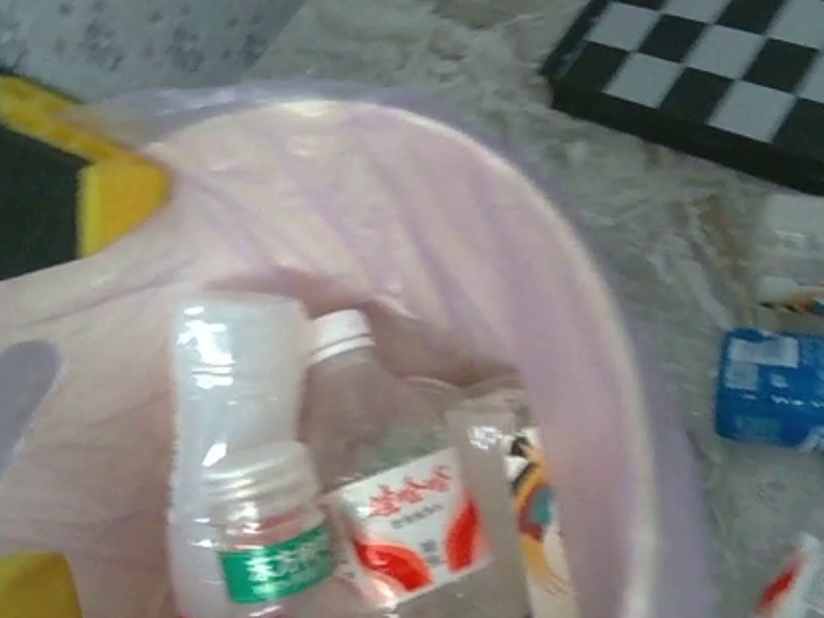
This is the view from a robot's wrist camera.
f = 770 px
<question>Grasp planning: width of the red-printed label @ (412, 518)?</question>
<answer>~5.5 cm</answer>
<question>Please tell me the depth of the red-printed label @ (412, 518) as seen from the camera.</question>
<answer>~30.0 cm</answer>
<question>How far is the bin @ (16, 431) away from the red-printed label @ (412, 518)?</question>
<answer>~15.7 cm</answer>
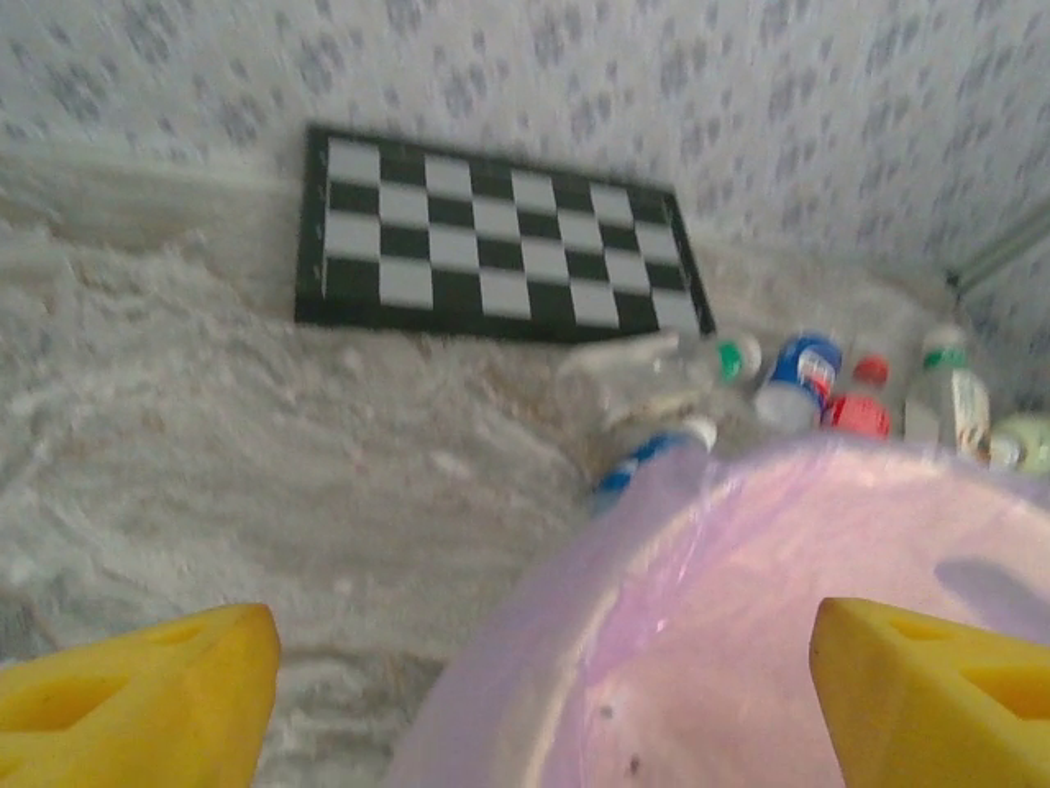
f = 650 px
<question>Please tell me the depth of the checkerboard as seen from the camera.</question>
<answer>~52.0 cm</answer>
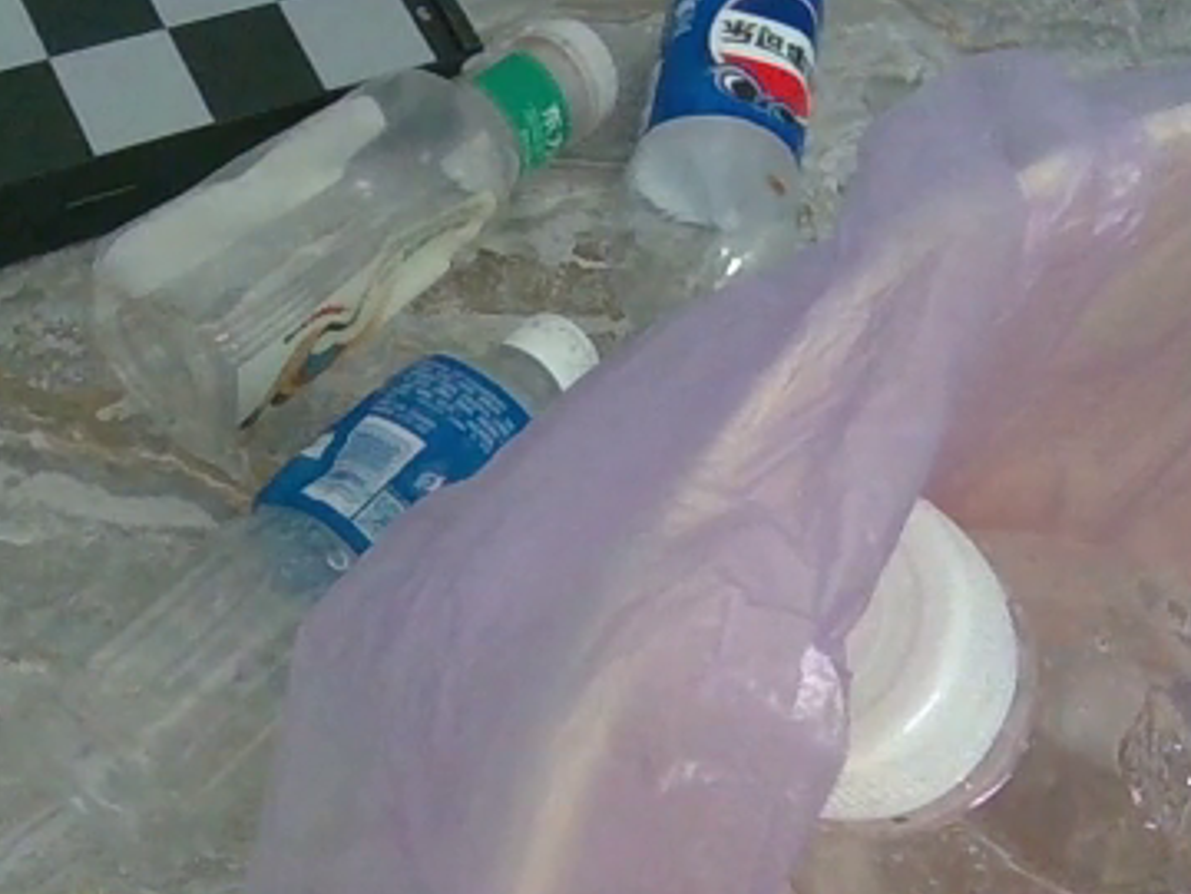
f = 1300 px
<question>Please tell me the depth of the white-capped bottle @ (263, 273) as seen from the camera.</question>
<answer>~36.7 cm</answer>
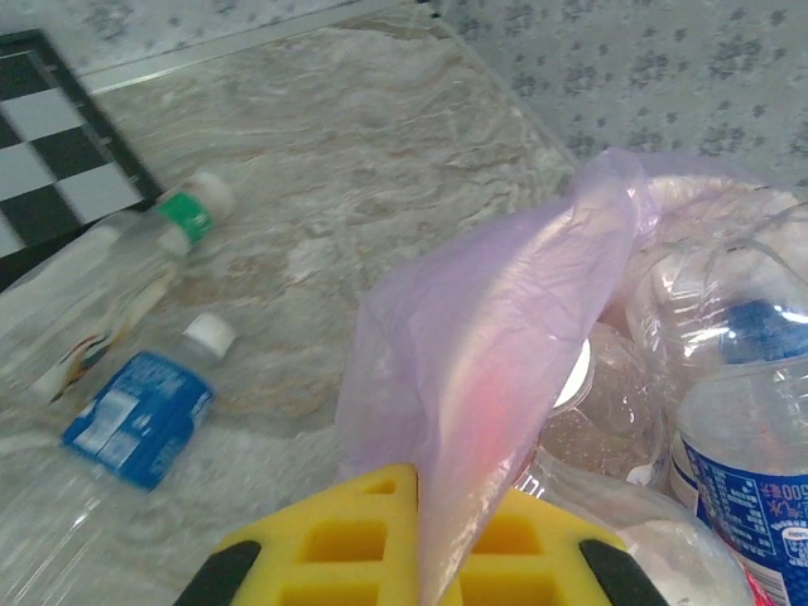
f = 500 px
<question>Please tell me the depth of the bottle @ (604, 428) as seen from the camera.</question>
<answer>~16.7 cm</answer>
